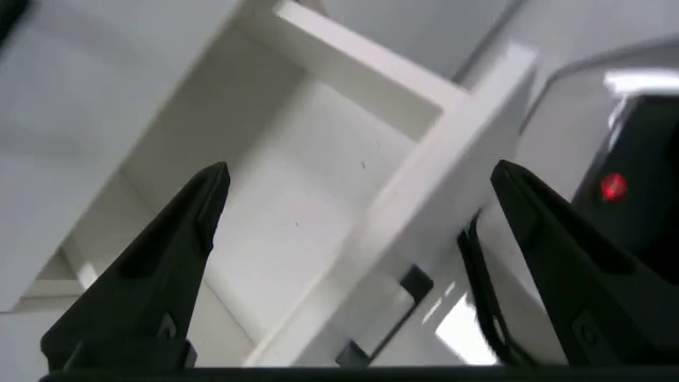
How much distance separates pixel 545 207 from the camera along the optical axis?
104mm

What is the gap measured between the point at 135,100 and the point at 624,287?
0.959ft

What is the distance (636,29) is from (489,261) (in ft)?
2.007

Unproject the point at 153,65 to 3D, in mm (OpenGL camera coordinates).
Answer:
(-135, 96, -250)

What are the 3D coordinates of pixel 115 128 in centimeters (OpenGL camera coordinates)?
(-16.6, 5.1, -25.5)

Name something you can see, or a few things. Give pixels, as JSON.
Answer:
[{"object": "white drawer", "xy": [466, 117]}]

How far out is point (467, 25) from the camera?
1.733 feet

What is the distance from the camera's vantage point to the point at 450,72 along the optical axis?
1.880 ft

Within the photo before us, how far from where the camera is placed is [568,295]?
0.302ft

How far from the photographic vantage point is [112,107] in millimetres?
247

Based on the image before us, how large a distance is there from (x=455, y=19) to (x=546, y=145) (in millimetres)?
319

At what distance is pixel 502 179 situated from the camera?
12.5cm

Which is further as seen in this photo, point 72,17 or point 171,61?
point 171,61

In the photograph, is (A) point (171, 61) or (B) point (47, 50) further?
(A) point (171, 61)

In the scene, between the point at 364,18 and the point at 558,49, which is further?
the point at 558,49

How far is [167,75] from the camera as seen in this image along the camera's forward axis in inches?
10.25

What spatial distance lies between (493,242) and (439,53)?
28.6 cm

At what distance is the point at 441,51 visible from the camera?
51.8 centimetres
